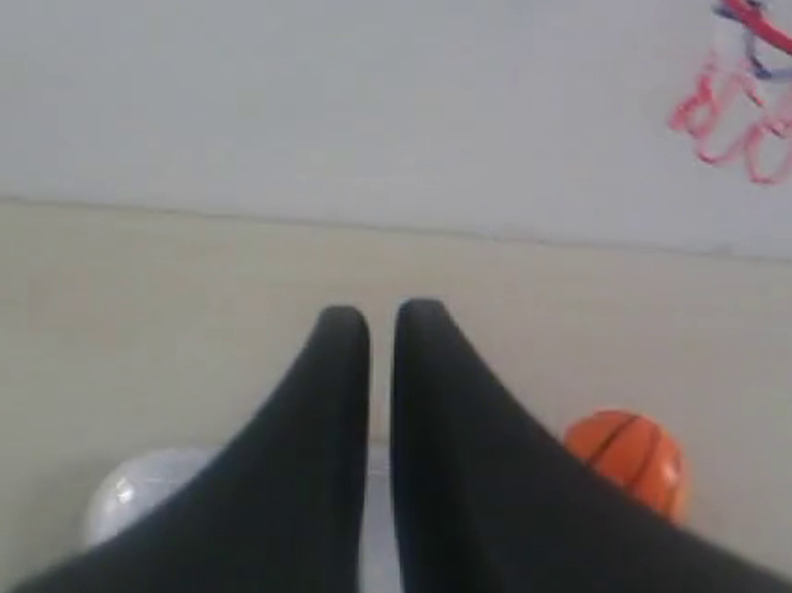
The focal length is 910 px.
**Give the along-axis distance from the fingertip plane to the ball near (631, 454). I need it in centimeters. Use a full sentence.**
Counting only the direction the gripper points, the ball near (631, 454) is ahead of the jaw tips by 23.5 cm.

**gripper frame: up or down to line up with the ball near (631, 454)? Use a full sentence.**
In the gripper's own frame, pointing straight at the ball near (631, 454) requires the gripper to move down.

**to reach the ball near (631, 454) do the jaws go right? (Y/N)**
Y

